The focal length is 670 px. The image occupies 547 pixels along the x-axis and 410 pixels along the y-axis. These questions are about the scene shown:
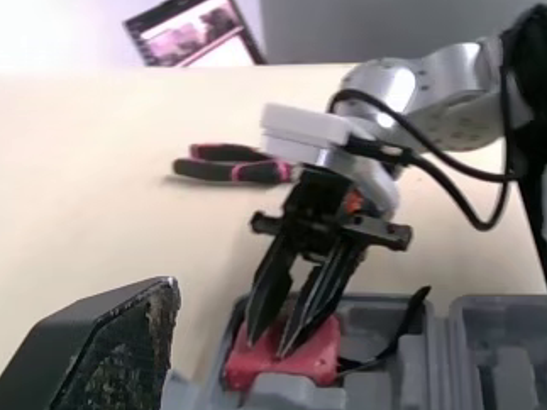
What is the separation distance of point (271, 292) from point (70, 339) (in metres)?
0.292

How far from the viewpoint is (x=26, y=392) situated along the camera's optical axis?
0.067 meters

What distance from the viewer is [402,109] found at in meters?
0.377

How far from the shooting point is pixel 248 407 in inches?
12.90

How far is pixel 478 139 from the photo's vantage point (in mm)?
396

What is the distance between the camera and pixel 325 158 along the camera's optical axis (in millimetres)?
341

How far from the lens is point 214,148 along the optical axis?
1.902 ft

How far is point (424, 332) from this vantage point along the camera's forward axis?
34.6 centimetres

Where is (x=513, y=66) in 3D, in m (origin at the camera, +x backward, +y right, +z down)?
(-0.363, 0.133, -0.076)

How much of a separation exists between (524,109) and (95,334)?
0.338 m

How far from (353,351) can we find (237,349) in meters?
0.061

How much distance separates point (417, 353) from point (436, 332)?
0.057 ft

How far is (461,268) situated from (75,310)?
1.157ft

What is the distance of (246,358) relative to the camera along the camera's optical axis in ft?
1.136

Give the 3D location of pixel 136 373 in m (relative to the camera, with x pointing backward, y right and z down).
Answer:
(-0.086, -0.017, 0.021)

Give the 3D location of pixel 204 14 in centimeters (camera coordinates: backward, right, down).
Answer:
(-105.2, -10.1, -28.7)

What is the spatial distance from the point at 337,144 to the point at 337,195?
28mm

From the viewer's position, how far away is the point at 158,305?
0.098 meters
